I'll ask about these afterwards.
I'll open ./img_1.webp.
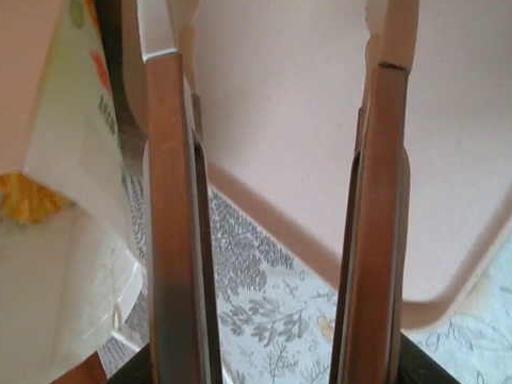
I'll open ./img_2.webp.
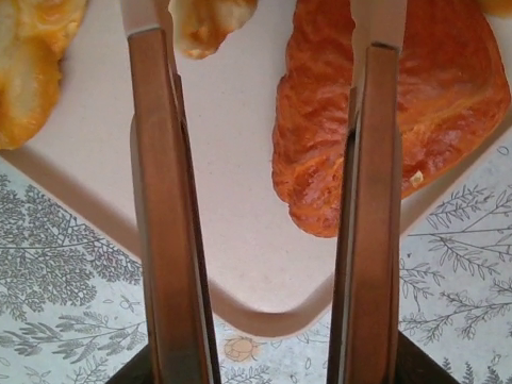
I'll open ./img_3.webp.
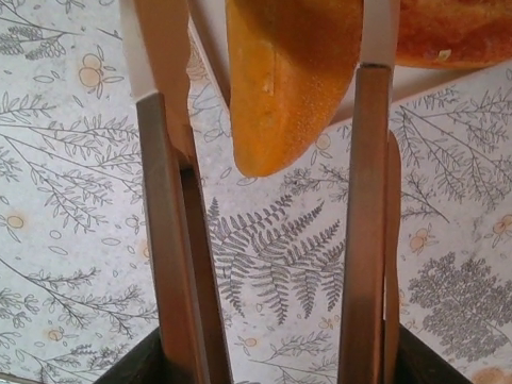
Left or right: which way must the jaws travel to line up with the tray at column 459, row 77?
Right.

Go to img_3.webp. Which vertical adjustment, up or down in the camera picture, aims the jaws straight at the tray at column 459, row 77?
Up.

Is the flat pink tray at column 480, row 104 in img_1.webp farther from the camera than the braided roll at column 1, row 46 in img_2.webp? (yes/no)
No.

